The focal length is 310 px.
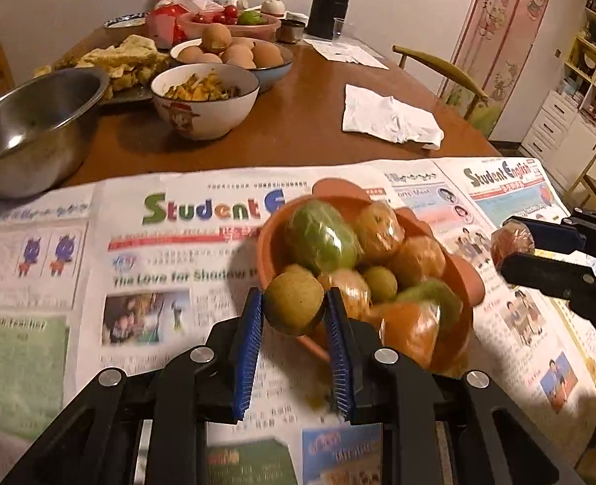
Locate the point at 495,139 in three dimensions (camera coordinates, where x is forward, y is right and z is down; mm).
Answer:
(2154, 1729, -867)

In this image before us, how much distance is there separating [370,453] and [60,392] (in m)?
0.181

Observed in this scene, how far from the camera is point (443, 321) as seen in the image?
165 millimetres

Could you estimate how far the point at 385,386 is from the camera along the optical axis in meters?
0.073

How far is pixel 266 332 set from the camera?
0.178 m

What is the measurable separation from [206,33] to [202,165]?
238 mm

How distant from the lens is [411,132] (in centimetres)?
37.7

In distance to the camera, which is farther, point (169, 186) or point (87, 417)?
point (169, 186)

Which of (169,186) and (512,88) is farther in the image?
(512,88)

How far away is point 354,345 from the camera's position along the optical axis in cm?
8.7

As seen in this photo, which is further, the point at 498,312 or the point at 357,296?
the point at 498,312

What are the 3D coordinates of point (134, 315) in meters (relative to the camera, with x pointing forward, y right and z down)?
(0.166, -0.100, 0.047)

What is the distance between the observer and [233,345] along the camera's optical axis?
0.086 meters

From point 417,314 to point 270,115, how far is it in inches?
11.94

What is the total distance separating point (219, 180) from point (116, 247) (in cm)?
10.2

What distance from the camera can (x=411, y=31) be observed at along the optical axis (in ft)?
3.757

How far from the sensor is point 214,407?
0.067m

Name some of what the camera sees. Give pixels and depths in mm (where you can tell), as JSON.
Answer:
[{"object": "orange bowl", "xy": [466, 278], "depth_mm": 201}, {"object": "white food bowl", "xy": [206, 100]}, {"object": "steel bowl", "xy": [30, 132]}, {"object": "round wooden table", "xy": [303, 107], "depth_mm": 384}, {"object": "small brown-green fruit", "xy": [293, 309], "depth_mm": 112}, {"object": "crumpled napkin", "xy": [392, 117], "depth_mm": 405}]
